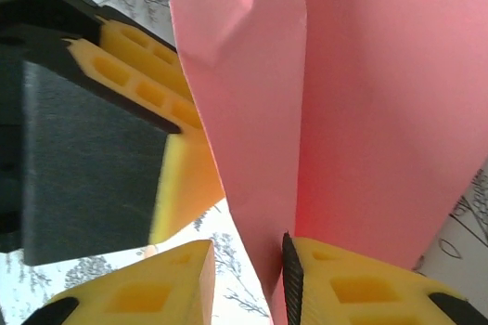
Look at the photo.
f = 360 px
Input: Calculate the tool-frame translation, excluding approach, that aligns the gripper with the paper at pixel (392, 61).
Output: The gripper should go 4.8 centimeters right and 3.7 centimeters up.
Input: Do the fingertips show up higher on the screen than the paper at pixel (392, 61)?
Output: No.
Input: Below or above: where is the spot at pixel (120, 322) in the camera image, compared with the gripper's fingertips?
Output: In the camera image, the spot at pixel (120, 322) is below the gripper's fingertips.
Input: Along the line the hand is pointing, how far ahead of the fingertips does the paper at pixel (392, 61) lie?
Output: The paper at pixel (392, 61): 4.7 centimeters.
